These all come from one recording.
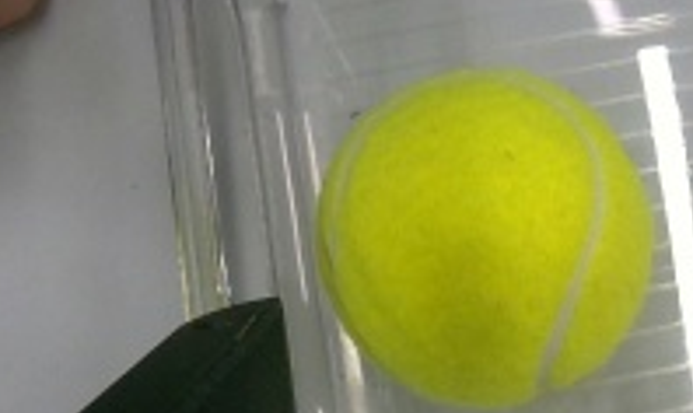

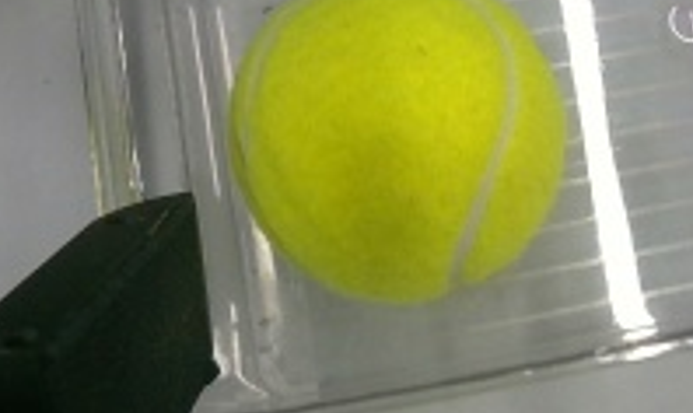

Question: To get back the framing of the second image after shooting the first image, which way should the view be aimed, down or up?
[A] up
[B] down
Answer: B

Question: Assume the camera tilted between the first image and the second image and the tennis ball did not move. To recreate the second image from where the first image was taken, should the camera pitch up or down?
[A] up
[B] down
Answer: B

